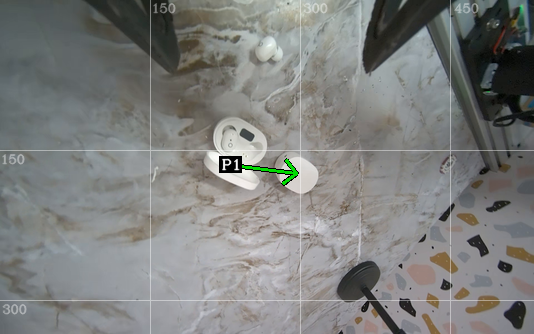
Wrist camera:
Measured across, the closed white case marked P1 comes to 4 centimetres.
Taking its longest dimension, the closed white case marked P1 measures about 6 centimetres.
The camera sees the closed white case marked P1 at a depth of 23 centimetres.
